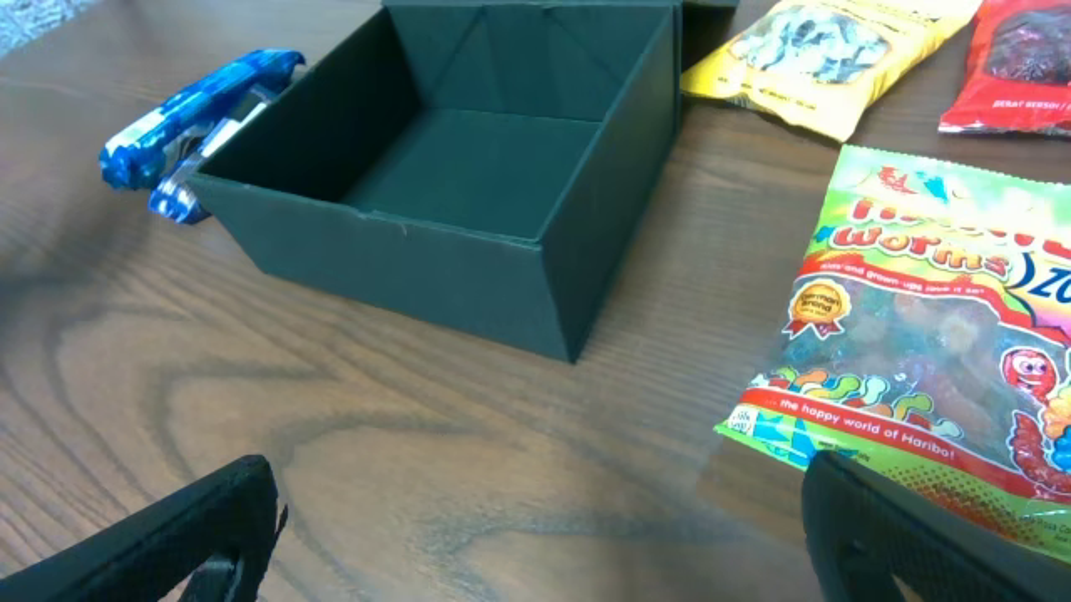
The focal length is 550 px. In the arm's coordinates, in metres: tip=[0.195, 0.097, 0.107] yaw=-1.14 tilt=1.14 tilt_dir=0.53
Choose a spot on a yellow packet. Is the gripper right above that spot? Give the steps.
Yellow packet: pixel (820, 57)
Going straight down, the gripper lands: below the picture
Error right in the picture ≈ 0.152 m
Error up in the picture ≈ 0.280 m
Picture right, in the arm's axes = (cos(yaw), sin(yaw)) = (cos(-1.14), sin(-1.14)) = (0.418, -0.909)
Picture up, in the arm's axes = (-sin(yaw), cos(yaw)) = (0.909, 0.418)
Move = error right · picture right + error up · picture up = 0.152 · (0.418, -0.909) + 0.280 · (0.909, 0.418) = (0.318, -0.021) m
Goal = tip + move = (0.195, 0.097) + (0.318, -0.021) = (0.513, 0.076) m
Length of the move = √(0.318² + (-0.021)²) = 0.319 m
Lined up (within 0.02 m)? 0.319 ≥ 0.02, so no
